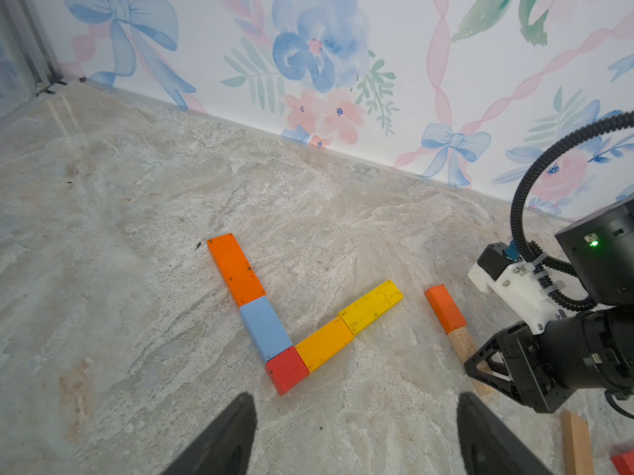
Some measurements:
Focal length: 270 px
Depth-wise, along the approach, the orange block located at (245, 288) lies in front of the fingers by 18.0 centimeters.
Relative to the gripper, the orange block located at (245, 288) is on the left.
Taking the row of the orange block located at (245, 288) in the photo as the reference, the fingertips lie below it.
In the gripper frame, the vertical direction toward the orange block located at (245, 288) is down.
